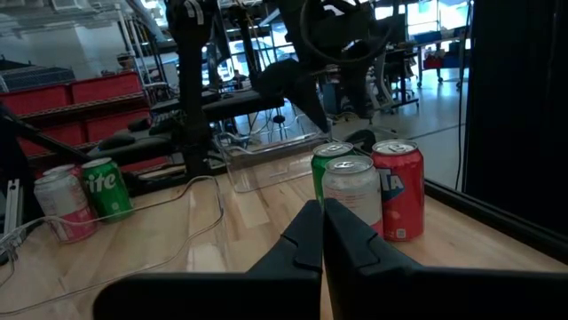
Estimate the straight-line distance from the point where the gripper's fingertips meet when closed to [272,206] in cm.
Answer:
42.4

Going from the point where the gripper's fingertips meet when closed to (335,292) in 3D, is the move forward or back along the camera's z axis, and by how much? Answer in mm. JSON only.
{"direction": "back", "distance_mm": 29}

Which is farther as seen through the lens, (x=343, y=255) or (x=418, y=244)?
(x=418, y=244)

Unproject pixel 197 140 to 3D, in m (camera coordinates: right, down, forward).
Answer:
(-0.214, -0.054, 0.699)

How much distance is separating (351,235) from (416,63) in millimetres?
4968

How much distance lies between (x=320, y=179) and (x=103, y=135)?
2.766 m

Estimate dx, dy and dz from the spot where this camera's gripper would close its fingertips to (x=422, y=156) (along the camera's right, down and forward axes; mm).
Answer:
(155, -25, 238)

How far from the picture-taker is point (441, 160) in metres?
2.422

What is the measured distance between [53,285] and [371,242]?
1.728 ft

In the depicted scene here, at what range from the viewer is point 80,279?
42.0cm

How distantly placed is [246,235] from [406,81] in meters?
4.520

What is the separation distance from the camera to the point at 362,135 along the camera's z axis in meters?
0.760

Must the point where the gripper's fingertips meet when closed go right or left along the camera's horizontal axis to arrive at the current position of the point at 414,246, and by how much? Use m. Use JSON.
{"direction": "right", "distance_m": 0.151}

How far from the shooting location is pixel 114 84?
8.133 feet

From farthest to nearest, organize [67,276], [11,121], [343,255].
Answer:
[11,121]
[67,276]
[343,255]

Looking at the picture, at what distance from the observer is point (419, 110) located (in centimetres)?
377.5

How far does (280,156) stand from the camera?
0.631 meters

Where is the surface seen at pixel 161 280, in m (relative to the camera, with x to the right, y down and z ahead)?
(-0.015, 0.014, 0.035)

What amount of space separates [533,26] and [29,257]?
5.798 feet

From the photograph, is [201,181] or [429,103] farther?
[429,103]

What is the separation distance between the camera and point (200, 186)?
69.5 cm

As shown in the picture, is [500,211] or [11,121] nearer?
[500,211]

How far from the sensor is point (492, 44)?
1.339m

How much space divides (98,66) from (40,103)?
75.69 inches

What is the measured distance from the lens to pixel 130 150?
0.981 meters

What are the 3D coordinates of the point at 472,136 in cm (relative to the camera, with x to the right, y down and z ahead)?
(98.2, -13.6, 149.8)

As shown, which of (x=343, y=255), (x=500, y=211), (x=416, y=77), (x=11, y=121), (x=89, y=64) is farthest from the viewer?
(x=416, y=77)
